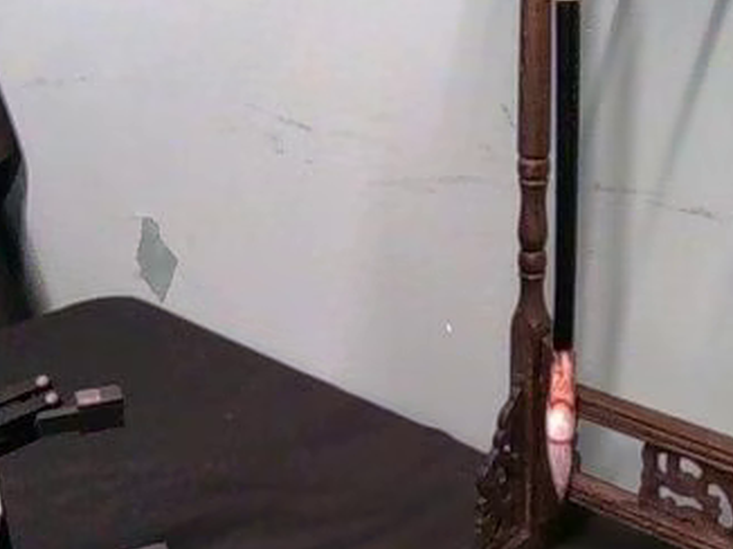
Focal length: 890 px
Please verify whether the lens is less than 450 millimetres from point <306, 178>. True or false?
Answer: false
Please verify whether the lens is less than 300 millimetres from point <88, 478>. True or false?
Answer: false
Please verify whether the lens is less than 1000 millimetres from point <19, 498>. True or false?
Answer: true
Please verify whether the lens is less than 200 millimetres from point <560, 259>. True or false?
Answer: false
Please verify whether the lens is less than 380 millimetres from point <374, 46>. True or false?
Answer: false
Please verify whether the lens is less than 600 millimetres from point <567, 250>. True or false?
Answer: true
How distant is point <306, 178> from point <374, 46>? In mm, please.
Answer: about 113 millimetres
